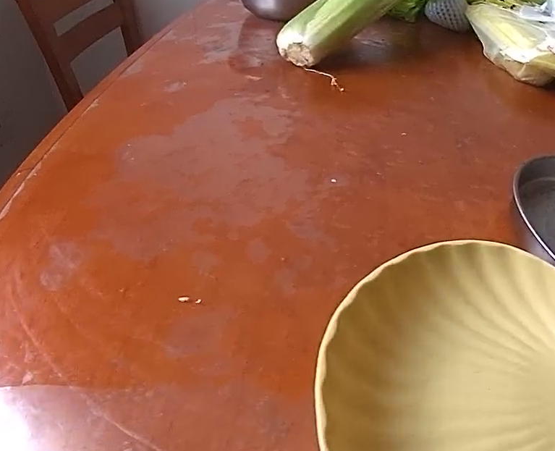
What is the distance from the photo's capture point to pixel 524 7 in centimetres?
41.4

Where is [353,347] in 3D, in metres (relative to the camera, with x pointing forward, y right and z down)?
(0.143, 0.025, 0.040)

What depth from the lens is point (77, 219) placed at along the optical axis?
232mm

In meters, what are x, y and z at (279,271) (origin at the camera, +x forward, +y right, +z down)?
(0.198, 0.001, 0.020)

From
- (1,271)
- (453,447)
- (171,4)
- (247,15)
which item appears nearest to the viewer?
(453,447)

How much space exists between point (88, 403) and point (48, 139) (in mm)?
232

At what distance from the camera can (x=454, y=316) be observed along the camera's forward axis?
0.164 metres

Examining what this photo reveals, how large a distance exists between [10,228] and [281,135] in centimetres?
17.6

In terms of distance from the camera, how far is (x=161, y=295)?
0.190 metres

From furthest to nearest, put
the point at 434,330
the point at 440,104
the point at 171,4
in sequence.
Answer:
the point at 171,4
the point at 440,104
the point at 434,330

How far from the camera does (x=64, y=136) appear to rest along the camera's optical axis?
0.307 m

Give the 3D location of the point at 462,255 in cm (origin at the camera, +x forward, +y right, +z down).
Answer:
(17.2, 7.6, 1.0)

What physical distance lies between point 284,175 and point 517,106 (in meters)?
0.238

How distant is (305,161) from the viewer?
0.263 meters

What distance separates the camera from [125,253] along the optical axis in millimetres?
210

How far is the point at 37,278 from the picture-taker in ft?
0.662

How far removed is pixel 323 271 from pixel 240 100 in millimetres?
178

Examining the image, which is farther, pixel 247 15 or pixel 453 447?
pixel 247 15

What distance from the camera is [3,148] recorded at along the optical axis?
1.053 m

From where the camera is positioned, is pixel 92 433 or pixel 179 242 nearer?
pixel 92 433

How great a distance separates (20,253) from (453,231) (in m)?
0.231

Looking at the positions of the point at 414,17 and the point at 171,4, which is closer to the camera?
the point at 414,17

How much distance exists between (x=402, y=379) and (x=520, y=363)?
0.054 m
